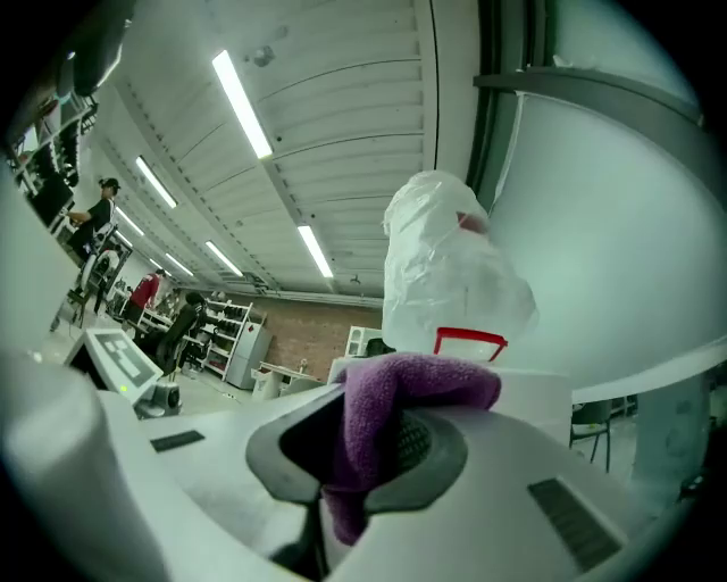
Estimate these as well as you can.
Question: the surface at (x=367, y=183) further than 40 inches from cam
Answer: yes

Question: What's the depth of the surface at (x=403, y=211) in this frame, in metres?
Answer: 0.35 metres

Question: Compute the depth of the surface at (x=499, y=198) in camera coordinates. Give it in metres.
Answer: 0.88 metres

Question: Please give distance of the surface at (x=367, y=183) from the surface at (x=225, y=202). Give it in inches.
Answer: 94 inches

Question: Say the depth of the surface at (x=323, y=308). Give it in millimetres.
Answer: 3906 millimetres

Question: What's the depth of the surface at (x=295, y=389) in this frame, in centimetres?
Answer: 100 centimetres

